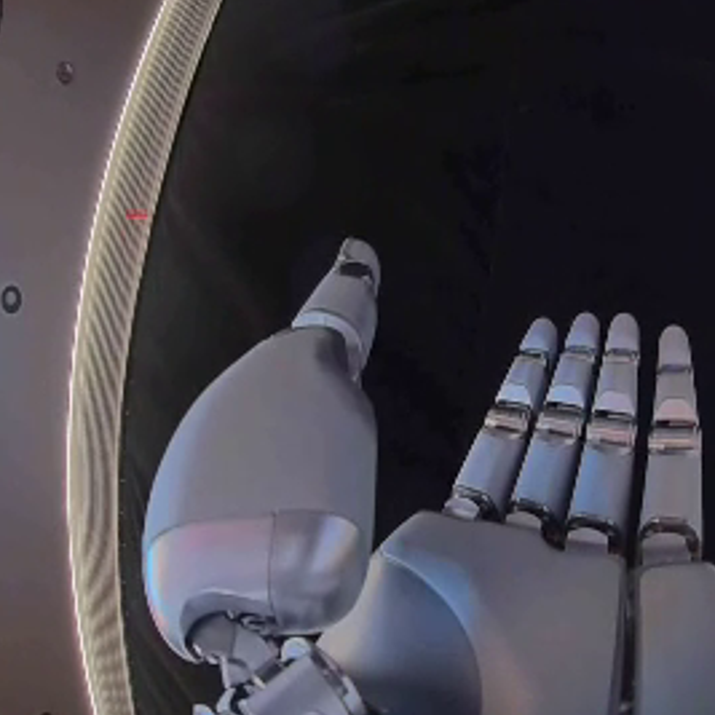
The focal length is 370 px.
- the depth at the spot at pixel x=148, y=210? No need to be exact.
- 47 inches
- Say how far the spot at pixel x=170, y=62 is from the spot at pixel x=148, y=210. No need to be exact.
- 18 inches
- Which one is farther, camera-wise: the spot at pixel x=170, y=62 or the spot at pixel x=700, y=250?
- the spot at pixel x=170, y=62
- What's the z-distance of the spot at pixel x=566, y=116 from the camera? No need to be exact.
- 19 inches
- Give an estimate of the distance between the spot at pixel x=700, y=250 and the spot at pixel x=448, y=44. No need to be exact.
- 23 inches
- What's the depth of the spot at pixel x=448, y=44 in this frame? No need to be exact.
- 24 inches
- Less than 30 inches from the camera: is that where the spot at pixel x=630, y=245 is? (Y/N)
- Y
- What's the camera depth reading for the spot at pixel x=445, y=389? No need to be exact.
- 22 inches
